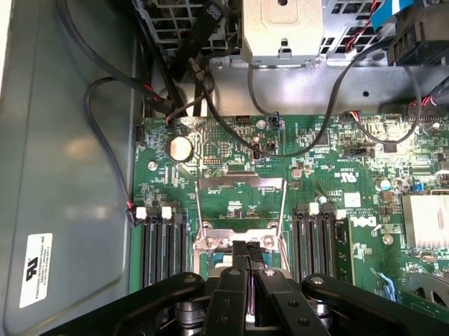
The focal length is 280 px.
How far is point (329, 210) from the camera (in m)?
0.21
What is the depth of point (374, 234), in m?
0.22
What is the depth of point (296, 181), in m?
0.23
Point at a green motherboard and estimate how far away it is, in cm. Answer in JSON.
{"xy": [203, 183], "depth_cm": 18.5}
